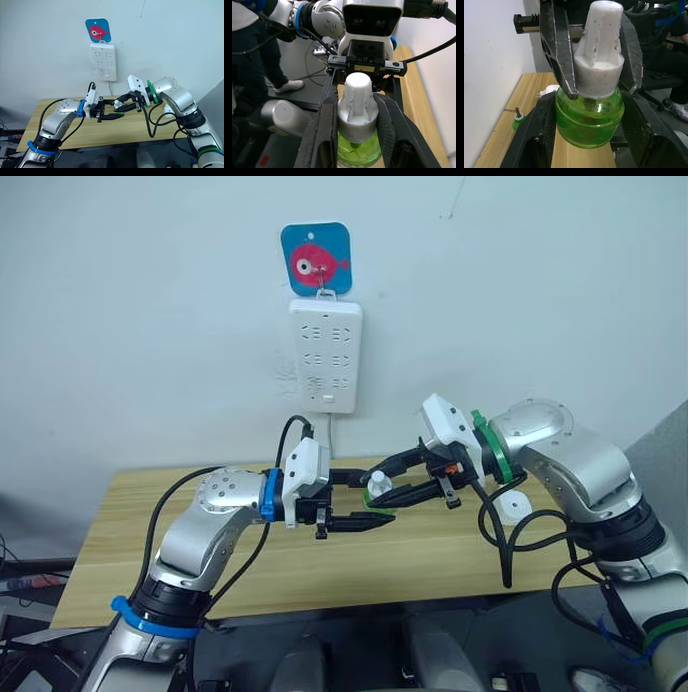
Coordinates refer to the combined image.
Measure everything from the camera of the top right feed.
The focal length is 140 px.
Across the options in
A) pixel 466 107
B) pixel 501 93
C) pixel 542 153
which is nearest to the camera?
pixel 542 153

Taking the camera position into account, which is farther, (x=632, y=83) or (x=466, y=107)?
(x=466, y=107)

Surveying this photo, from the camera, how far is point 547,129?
0.063m

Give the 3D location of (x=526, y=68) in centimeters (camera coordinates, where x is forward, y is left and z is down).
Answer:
(60.0, 22.0, -6.9)

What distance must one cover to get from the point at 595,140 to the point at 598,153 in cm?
24.3

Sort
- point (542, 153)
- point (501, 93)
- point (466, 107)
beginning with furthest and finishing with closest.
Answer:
point (501, 93) > point (466, 107) > point (542, 153)

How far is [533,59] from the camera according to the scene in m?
0.730

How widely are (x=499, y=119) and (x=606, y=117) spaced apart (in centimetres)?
37.2

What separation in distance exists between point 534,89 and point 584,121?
0.429 meters

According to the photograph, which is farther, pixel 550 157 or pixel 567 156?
pixel 567 156

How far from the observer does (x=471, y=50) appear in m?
0.285

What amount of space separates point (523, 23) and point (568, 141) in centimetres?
9.2

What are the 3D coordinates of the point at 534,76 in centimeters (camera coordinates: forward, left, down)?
(54.5, 16.6, -3.1)

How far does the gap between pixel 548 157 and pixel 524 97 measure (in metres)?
0.398

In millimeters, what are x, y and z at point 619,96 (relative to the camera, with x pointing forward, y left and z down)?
(73, -23, 7)

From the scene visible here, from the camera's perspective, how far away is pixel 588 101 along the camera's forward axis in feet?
0.220

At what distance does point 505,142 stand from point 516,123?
4.6 centimetres

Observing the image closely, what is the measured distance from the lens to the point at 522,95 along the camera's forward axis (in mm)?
441

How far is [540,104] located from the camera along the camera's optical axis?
0.234 feet

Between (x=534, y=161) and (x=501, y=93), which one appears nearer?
(x=534, y=161)

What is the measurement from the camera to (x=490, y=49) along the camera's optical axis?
1.142 feet

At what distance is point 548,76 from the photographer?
542 millimetres

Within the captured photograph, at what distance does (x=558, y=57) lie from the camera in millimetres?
64
